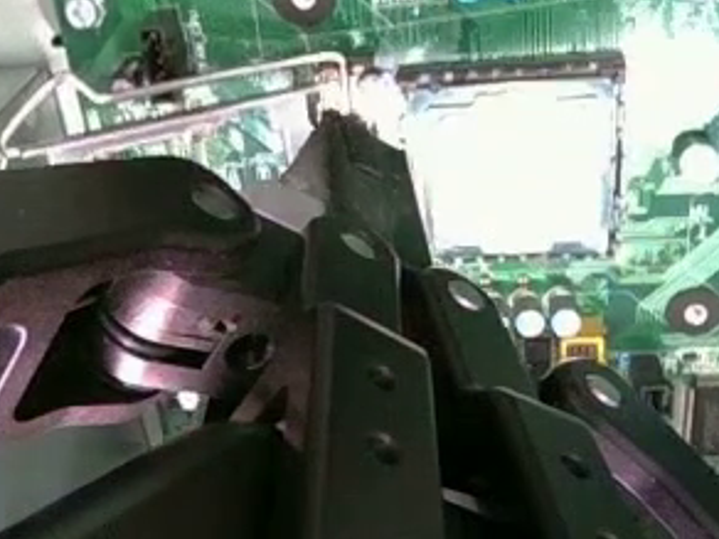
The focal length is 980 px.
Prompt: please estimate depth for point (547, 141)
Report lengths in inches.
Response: 7.5 in.

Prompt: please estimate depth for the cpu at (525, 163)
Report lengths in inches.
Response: 7.6 in.

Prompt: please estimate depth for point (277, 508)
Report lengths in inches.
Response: 3.2 in.

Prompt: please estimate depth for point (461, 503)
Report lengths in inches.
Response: 3.9 in.

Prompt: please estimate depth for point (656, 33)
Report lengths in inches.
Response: 7.2 in.

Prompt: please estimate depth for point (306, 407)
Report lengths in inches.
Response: 3.4 in.

